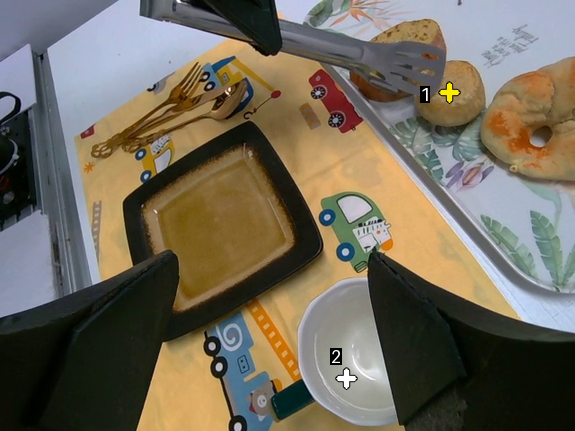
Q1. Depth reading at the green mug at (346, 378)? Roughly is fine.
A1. Around 224 mm.

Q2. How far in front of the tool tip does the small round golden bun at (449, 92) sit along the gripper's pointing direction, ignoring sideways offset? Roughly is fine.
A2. Around 222 mm.

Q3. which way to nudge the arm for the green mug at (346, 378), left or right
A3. Right.

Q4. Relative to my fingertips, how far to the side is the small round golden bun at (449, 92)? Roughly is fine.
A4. Right: 158 mm.

